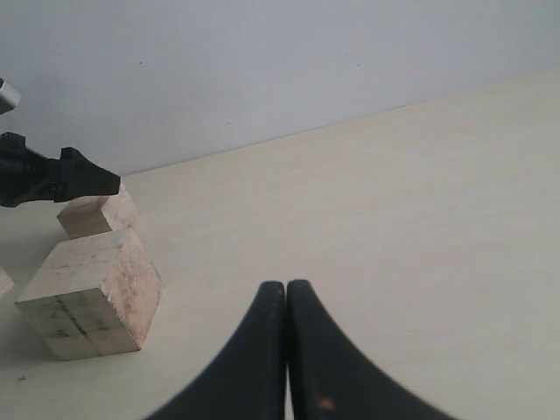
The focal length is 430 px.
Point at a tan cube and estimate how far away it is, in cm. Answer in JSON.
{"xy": [90, 301], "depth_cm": 35.1}
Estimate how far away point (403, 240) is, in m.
0.415
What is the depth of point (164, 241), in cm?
51.7
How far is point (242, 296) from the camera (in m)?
0.406
